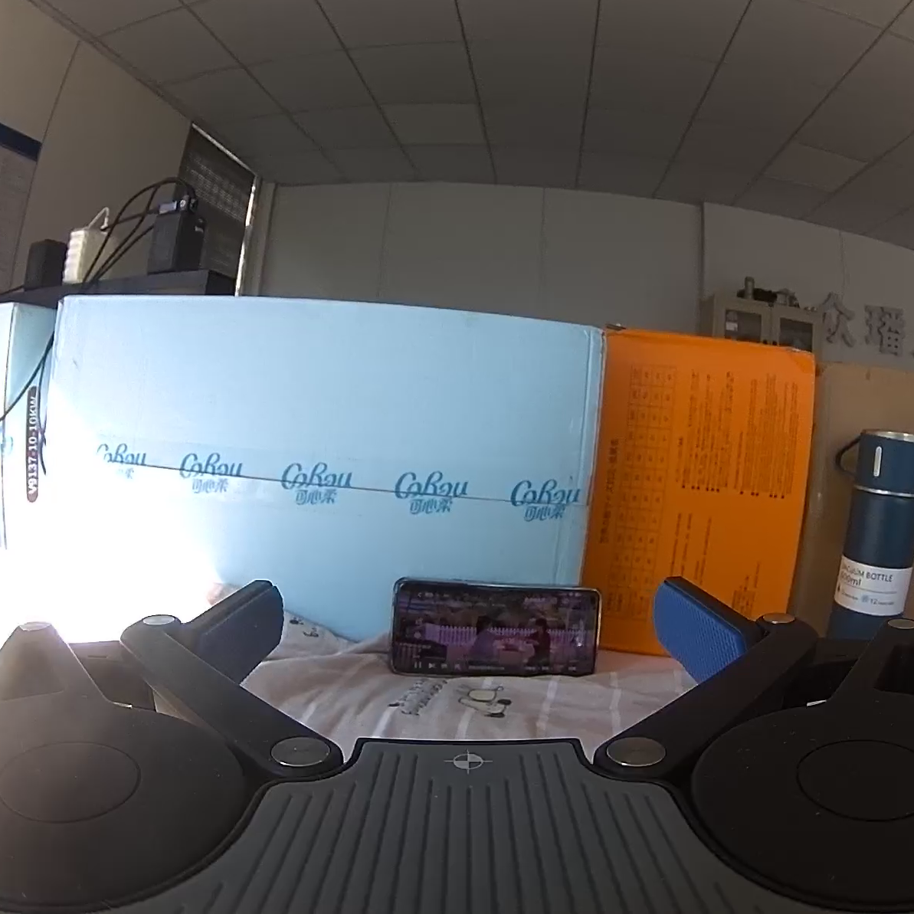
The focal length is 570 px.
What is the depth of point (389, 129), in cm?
317.3
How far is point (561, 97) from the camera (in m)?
2.635
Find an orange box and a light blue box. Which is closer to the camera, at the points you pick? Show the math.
Orange box: pixel (699, 479), depth ≈ 46.5 cm
Light blue box: pixel (329, 452), depth ≈ 42.1 cm
Comparison: 42.1 < 46.5
Closer to the camera: light blue box
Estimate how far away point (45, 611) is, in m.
0.335
